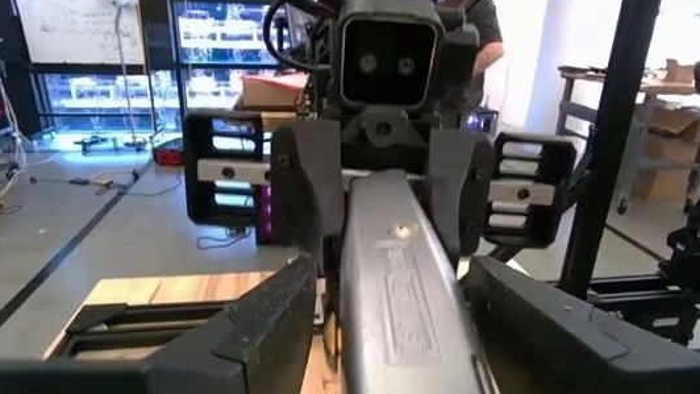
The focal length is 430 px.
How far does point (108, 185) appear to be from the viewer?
12.965 feet

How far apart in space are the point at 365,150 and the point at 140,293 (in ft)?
2.116

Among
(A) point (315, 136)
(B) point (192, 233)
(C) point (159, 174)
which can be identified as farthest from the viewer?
(C) point (159, 174)

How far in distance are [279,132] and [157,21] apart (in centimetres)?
519.6

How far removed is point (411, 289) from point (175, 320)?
623mm

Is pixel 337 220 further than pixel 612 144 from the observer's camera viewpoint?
No

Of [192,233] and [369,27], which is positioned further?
[192,233]

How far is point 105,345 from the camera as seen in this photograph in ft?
1.914

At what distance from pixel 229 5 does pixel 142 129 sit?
1.732 m

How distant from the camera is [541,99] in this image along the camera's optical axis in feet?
15.248

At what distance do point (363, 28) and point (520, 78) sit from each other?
199.63 inches

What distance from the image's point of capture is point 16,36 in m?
4.473

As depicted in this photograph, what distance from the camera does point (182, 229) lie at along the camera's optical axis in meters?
3.150

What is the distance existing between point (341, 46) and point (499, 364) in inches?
6.09

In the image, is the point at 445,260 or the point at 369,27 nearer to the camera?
the point at 445,260

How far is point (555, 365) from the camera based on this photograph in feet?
0.222

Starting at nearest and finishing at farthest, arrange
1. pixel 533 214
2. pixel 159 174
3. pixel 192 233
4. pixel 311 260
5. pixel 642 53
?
1. pixel 311 260
2. pixel 533 214
3. pixel 642 53
4. pixel 192 233
5. pixel 159 174

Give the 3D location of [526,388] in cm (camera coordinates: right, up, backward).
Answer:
(3.3, -3.5, -7.7)

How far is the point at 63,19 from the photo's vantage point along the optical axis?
4.475 meters

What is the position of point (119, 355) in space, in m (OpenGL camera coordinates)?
(-0.311, -0.213, -0.572)

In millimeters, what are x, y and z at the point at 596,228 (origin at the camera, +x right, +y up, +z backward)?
(364, -47, -618)

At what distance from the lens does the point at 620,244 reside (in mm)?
3055

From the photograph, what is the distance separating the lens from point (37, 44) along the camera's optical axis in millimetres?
4525
